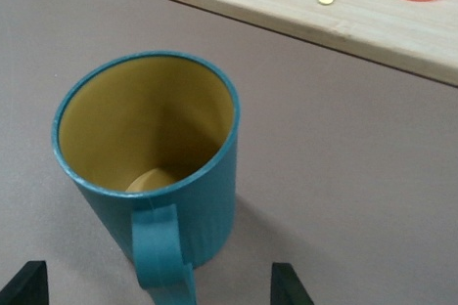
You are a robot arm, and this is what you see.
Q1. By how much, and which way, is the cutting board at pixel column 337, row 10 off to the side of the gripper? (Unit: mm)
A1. Best guess: 143 mm to the right.

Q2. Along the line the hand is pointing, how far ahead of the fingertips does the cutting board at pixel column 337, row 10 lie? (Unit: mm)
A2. Roughly 176 mm ahead of the tips.

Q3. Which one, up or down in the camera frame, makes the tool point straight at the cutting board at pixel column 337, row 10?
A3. Up, in its own frame.

